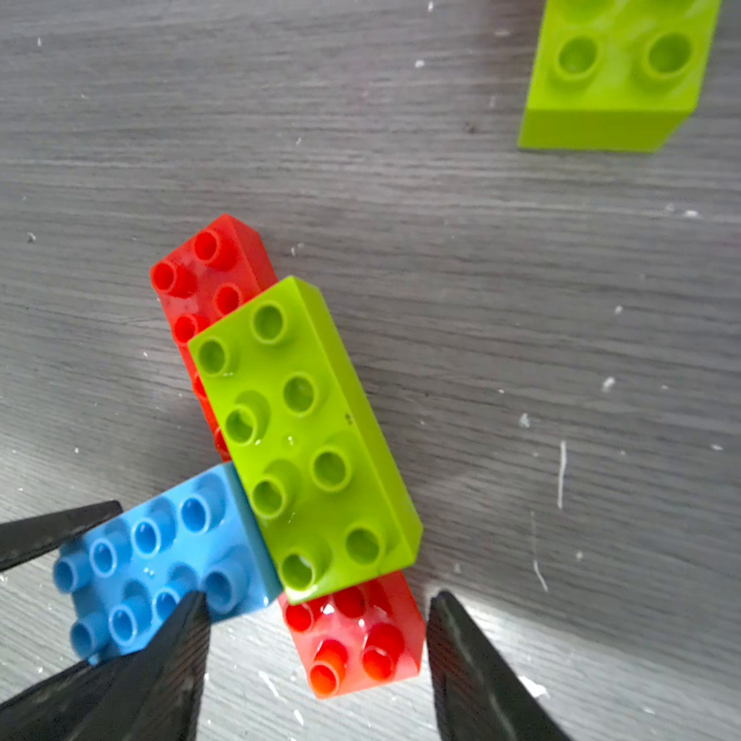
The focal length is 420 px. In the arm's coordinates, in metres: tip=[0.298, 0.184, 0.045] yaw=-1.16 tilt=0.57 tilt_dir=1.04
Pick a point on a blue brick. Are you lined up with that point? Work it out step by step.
Blue brick: at (147, 564)
Going straight down, the gripper lands at: (343, 588)
Error right in the image: about -0.047 m
Error up in the image: about 0.005 m
Image right, in the arm's axes = (cos(yaw), sin(yaw)) = (cos(-1.16), sin(-1.16)) = (0.399, -0.917)
Image up, in the arm's axes = (-sin(yaw), cos(yaw)) = (0.917, 0.399)
Move = error right * image right + error up * image up = -0.047 * (0.399, -0.917) + 0.005 * (0.917, 0.399) = (-0.014, 0.045) m
Goal = tip + move = (0.298, 0.184) + (-0.014, 0.045) = (0.284, 0.229) m
Distance to move = sqrt((-0.014)^2 + 0.045^2) = 0.047 m
Lined up (within 0.02 m)? 0.047 >= 0.02, so no
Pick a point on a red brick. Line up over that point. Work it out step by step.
Red brick: at (354, 641)
Going straight down, the gripper lands at: (343, 588)
Error right in the image: about 0.002 m
Error up in the image: about -0.012 m
Image right, in the arm's axes = (cos(yaw), sin(yaw)) = (cos(-1.16), sin(-1.16)) = (0.399, -0.917)
Image up, in the arm's axes = (-sin(yaw), cos(yaw)) = (0.917, 0.399)
Move = error right * image right + error up * image up = 0.002 * (0.399, -0.917) + (-0.012) * (0.917, 0.399) = (-0.010, -0.007) m
Goal = tip + move = (0.298, 0.184) + (-0.010, -0.007) = (0.288, 0.177) m
Distance to move = sqrt((-0.010)^2 + (-0.007)^2) = 0.012 m
Lined up before moving (within 0.02 m)? 0.012 < 0.02, so yes
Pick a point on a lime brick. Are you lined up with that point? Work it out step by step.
Lime brick: at (614, 70)
Going straight down, the gripper lands at: (343, 588)
Error right in the image: about 0.057 m
Error up in the image: about 0.111 m
Image right, in the arm's axes = (cos(yaw), sin(yaw)) = (cos(-1.16), sin(-1.16)) = (0.399, -0.917)
Image up, in the arm's axes = (-sin(yaw), cos(yaw)) = (0.917, 0.399)
Move = error right * image right + error up * image up = 0.057 * (0.399, -0.917) + 0.111 * (0.917, 0.399) = (0.125, -0.008) m
Goal = tip + move = (0.298, 0.184) + (0.125, -0.008) = (0.423, 0.176) m
Distance to move = sqrt(0.125^2 + (-0.008)^2) = 0.125 m
Lined up (within 0.02 m)? 0.125 >= 0.02, so no
